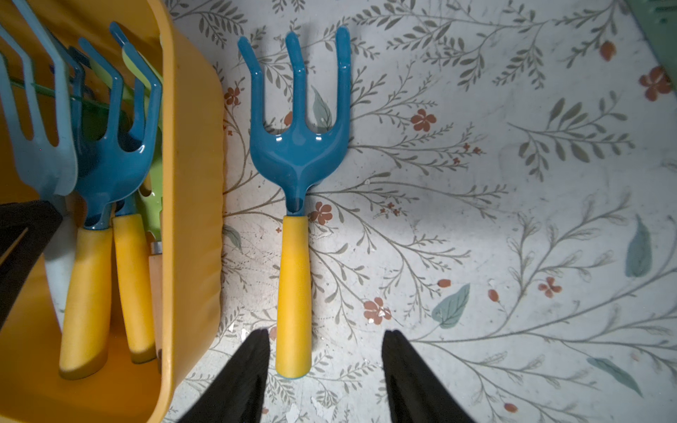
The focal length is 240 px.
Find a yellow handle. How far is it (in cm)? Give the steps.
Pixel: (294, 301)
Edge pixels: (278, 296), (311, 297)
Size in pixels = √((311 - 278)² + (297 - 296)²) = 33 px
Actual size ≈ 2.3 cm
Depth = focal length × actual size / size in pixels = 240 × 2.3 / 33 = 16.7 cm
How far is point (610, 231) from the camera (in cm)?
14.7
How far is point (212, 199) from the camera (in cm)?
16.5
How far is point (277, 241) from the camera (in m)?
0.183
